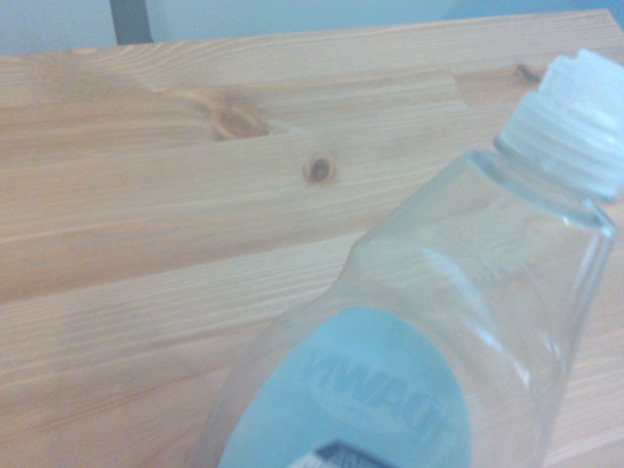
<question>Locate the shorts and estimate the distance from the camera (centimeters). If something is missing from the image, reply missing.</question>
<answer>missing</answer>
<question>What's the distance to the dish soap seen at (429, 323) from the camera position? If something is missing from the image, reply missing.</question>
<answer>~32 centimetres</answer>
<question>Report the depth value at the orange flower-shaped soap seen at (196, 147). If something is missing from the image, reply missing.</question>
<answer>missing</answer>
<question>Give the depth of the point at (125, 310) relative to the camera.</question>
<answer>~31 centimetres</answer>
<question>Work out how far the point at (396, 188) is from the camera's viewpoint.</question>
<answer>~38 centimetres</answer>
